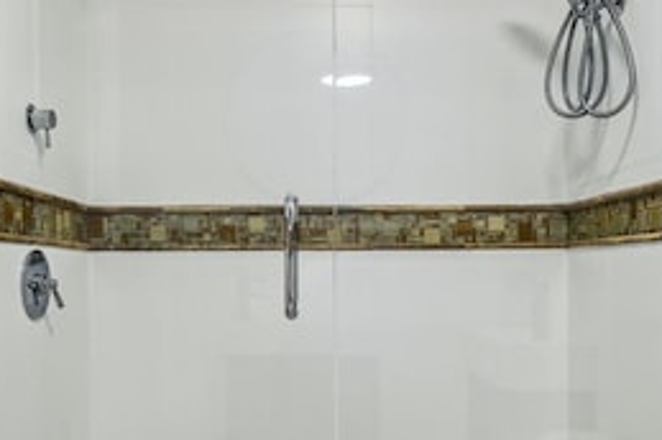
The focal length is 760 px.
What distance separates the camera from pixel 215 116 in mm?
2060

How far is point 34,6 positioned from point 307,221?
83 cm

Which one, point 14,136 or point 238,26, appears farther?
point 238,26

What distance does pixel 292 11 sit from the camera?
2047 mm

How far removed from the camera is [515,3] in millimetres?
2101

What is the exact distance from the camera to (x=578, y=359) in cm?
193

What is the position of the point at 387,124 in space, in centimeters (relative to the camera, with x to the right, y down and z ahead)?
(15, -25, 205)

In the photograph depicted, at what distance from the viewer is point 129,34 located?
2089mm

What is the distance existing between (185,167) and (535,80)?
97cm

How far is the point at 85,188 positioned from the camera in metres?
2.05

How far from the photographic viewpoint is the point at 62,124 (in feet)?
6.45

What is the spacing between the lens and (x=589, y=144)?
6.50 feet

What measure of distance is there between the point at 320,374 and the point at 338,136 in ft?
2.04

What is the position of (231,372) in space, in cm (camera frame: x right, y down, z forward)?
(-26, 41, 198)

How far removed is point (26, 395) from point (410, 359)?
0.95m

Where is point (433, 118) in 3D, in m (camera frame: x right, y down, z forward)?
(0.28, -0.27, 2.08)

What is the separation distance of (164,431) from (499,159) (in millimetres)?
1163

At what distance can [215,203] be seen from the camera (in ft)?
6.69

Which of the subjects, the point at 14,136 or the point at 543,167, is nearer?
the point at 14,136

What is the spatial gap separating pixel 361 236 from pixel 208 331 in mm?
478
